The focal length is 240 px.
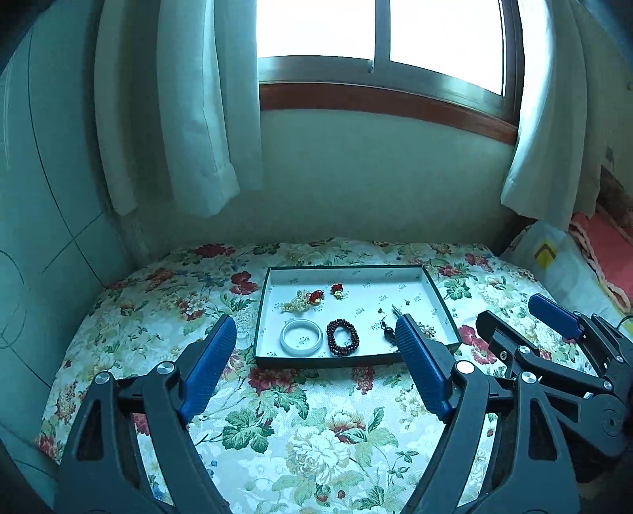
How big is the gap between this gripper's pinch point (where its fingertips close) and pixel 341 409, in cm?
23.7

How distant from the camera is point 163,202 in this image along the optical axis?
2.013 ft

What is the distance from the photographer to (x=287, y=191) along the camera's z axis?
63.2 centimetres

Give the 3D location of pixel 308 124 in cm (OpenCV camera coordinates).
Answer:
(-1.9, -32.6, 54.3)

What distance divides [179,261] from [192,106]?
405mm

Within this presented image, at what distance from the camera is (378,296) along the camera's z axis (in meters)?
0.468

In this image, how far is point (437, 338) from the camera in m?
0.376

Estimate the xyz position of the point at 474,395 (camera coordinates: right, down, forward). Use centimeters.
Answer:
(5.4, 4.8, 6.0)

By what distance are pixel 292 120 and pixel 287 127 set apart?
0.024 metres

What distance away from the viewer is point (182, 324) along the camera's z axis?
397 millimetres

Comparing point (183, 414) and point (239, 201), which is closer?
point (183, 414)

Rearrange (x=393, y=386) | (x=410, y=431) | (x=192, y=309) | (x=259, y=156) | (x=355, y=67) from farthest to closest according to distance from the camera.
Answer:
1. (x=355, y=67)
2. (x=259, y=156)
3. (x=192, y=309)
4. (x=393, y=386)
5. (x=410, y=431)

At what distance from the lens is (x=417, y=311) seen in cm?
43.1

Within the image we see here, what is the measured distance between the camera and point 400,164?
1.996 feet

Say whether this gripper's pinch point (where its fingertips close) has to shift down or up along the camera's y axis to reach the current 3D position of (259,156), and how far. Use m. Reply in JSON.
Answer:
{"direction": "up", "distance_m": 0.264}

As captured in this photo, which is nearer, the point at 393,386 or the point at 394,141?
the point at 393,386

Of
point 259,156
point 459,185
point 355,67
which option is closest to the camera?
point 259,156

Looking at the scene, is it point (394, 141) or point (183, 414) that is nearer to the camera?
point (183, 414)

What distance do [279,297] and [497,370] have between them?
438 millimetres

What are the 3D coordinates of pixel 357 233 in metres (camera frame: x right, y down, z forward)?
(0.121, -0.066, 0.713)

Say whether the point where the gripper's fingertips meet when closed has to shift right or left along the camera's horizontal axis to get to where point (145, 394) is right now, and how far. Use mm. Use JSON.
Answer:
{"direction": "left", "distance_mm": 59}

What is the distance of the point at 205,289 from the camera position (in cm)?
48.3

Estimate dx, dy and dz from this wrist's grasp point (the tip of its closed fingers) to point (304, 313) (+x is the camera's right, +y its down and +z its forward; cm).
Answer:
(-2.0, 7.0, 30.2)

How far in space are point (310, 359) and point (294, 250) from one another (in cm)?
34.6

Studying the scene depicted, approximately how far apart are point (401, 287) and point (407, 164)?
1.142ft

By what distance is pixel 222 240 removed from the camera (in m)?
0.687

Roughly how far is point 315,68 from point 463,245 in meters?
0.702
